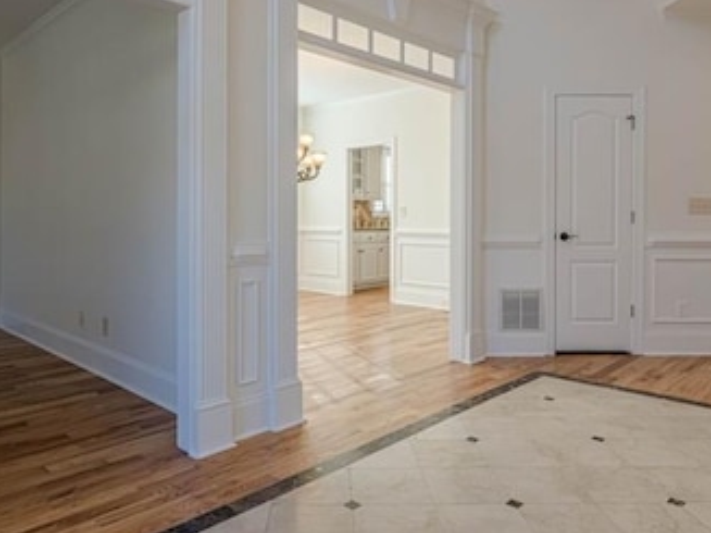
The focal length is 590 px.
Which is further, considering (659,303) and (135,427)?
(659,303)

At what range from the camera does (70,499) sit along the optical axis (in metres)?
2.53

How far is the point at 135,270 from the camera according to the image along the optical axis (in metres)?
3.90

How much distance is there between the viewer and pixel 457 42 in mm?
4769

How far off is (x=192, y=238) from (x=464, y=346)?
9.14 feet

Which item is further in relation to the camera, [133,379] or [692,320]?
[692,320]

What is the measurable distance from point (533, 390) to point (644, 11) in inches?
134

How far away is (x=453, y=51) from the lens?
4737mm

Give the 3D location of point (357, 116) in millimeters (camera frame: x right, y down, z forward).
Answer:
(-4, -2235, 8664)

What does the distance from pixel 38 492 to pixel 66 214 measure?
9.27ft

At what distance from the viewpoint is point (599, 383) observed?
14.7 ft

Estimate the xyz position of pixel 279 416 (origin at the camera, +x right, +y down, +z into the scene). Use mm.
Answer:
(-438, 816, 3334)

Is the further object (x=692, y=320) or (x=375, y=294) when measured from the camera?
(x=375, y=294)

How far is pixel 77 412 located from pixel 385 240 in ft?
22.0

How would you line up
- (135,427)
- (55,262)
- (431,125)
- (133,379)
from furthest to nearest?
(431,125) → (55,262) → (133,379) → (135,427)

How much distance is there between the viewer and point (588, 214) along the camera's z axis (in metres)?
5.27

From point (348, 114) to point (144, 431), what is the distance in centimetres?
644

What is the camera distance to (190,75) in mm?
2819

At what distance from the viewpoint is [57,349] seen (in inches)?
194

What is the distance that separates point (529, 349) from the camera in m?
5.25

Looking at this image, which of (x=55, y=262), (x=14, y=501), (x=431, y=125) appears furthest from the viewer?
(x=431, y=125)

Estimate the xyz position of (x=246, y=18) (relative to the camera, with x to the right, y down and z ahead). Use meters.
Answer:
(-0.59, -1.33, 3.04)

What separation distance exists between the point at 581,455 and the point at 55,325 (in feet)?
13.7
